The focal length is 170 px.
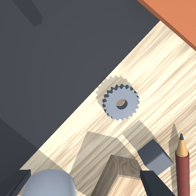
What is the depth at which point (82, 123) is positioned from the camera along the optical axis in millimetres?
162

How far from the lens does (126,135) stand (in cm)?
17.5

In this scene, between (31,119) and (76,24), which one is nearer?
(76,24)

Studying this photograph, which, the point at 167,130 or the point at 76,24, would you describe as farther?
the point at 167,130

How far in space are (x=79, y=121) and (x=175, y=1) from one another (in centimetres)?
12.5

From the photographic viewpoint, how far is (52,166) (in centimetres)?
17.6

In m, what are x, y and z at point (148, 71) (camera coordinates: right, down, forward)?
(0.046, -0.024, 0.151)

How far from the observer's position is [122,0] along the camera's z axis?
0.126 meters

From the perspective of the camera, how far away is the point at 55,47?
0.432 feet

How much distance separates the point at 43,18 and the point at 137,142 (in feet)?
0.478

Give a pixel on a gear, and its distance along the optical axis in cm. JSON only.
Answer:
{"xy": [118, 95], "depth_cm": 14.8}

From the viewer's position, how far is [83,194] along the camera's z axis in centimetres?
19.9

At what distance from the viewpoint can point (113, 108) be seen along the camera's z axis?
0.152 meters

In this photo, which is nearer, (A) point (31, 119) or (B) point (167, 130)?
(A) point (31, 119)

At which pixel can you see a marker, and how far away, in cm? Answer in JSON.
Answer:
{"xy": [182, 168], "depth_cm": 18.9}

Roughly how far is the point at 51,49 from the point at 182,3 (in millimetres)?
105

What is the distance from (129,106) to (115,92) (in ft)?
0.063

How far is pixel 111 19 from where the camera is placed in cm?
13.0

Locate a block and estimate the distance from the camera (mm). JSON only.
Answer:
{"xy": [154, 157], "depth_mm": 164}

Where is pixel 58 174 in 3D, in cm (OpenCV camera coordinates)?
(-4.0, 7.8, 17.1)
